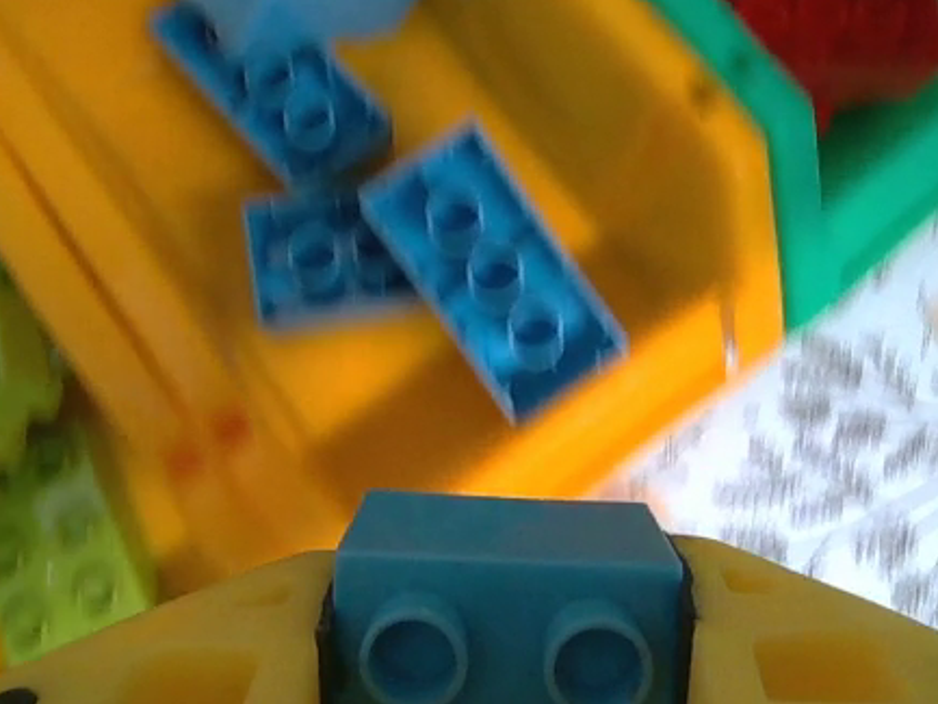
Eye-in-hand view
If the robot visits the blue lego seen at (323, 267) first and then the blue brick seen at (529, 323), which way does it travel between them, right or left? Right.
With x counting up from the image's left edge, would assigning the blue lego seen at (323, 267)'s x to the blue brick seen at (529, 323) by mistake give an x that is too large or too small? Too small.
